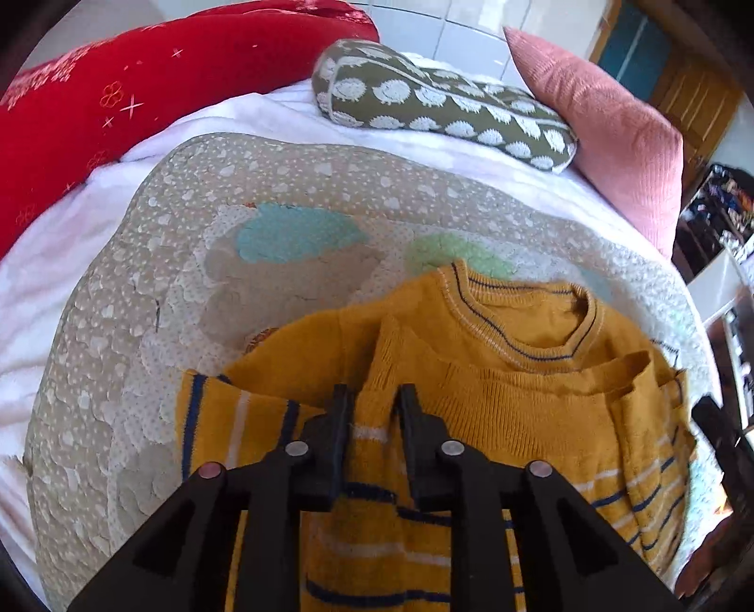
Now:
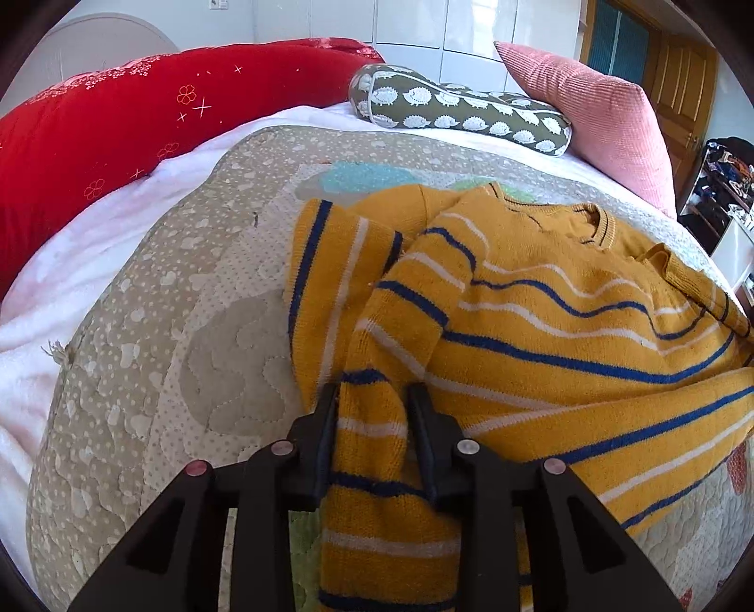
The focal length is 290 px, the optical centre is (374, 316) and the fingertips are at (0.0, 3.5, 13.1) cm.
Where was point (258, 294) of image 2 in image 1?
[163, 442]
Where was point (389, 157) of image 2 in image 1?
[332, 196]
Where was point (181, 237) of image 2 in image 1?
[89, 333]
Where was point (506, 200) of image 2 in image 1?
[472, 284]
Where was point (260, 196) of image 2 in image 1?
[167, 267]
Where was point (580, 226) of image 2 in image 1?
[560, 322]
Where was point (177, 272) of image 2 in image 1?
[90, 393]
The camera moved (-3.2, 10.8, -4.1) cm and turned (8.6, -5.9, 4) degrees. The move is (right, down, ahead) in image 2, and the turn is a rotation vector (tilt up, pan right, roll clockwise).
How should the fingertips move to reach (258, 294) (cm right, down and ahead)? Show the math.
Match in image 1: (163, 442)
Lens distortion: too large to triangulate
Estimated depth ≈ 15.7 cm
Right of the camera ≈ -6.7 cm
Down from the camera ≈ -1.3 cm
From the fingertips = (right, down, depth) - fingertips = (-6.7, -1.3, 15.7) - (0.0, 3.5, 13.1) = (-6.7, -4.8, 2.6) cm
Would the fingertips close on that exact spot? no
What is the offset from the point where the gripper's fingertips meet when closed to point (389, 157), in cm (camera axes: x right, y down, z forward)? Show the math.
Match in image 1: (332, 196)
Lens distortion: too large to triangulate
Estimated depth ≈ 27.7 cm
Right of the camera ≈ 1.7 cm
Down from the camera ≈ -17.0 cm
From the fingertips = (right, down, depth) - fingertips = (1.7, -17.0, 27.7) - (0.0, 3.5, 13.1) = (1.7, -20.5, 14.6) cm
Would the fingertips close on that exact spot? no
